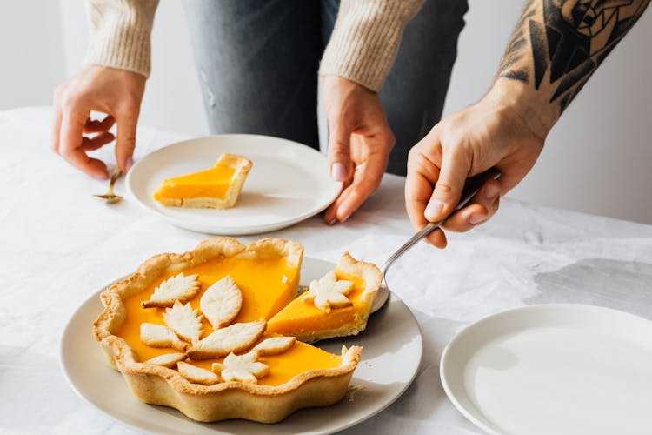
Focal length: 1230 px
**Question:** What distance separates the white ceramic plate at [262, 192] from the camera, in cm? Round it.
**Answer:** 135 centimeters

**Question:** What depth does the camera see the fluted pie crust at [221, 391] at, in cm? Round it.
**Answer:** 93 centimeters

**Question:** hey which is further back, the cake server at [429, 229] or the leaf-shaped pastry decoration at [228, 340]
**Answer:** The cake server

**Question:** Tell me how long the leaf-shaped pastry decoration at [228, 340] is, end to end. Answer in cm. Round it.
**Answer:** 7 centimeters

